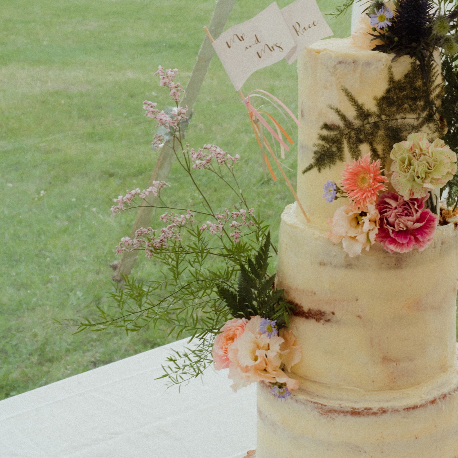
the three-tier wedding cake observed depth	122 centimetres
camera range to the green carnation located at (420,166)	116 centimetres
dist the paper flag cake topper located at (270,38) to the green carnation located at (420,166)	19 centimetres
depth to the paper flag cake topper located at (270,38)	118 centimetres
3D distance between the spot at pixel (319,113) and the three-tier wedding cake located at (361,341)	23 centimetres
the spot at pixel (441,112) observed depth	122 centimetres
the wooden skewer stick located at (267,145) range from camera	121 centimetres
